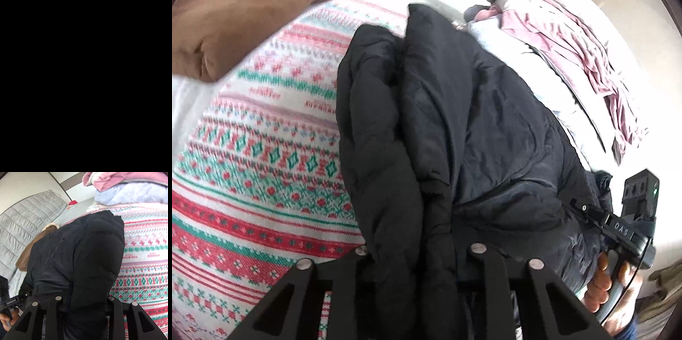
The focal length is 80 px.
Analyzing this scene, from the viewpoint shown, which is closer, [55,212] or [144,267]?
[144,267]

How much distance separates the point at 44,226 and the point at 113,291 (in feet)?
3.237

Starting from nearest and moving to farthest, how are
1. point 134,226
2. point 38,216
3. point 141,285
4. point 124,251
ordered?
point 141,285, point 124,251, point 134,226, point 38,216

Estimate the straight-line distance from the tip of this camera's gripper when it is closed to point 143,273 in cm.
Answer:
13.0

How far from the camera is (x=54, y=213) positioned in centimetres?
100.9

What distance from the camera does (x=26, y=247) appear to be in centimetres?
55.6

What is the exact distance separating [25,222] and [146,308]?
106.2 cm

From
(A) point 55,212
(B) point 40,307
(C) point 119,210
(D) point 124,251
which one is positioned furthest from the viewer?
(A) point 55,212

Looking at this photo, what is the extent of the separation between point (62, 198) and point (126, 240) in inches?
64.42

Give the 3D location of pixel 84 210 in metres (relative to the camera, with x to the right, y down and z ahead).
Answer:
(0.004, -0.420, 0.653)

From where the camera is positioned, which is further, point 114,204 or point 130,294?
point 114,204

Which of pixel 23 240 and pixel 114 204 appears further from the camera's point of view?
pixel 23 240

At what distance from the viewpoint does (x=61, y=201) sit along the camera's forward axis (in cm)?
119.6

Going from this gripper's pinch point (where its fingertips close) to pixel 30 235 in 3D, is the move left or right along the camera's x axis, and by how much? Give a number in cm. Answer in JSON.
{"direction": "left", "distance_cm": 56.3}

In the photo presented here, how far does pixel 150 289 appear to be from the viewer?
10.8 cm

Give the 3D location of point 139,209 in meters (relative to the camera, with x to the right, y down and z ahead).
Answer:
(0.280, -0.249, 0.285)

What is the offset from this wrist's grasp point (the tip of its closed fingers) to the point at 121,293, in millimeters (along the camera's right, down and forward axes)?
(77, 30, 15)

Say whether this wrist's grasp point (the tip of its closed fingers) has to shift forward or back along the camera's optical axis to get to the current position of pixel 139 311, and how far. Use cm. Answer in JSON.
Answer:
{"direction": "back", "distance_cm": 7.7}

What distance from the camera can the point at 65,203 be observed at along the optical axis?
1.278m

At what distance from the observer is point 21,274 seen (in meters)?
0.479

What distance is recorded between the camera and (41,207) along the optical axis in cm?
84.9

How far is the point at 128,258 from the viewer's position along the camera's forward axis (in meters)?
0.180

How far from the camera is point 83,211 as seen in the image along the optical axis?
64.5 centimetres

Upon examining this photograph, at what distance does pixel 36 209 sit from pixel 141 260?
1167mm

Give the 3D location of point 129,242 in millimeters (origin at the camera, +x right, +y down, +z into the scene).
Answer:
(132, -40, 205)

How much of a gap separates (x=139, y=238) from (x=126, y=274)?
124 mm

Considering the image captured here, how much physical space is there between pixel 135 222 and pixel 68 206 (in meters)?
1.391
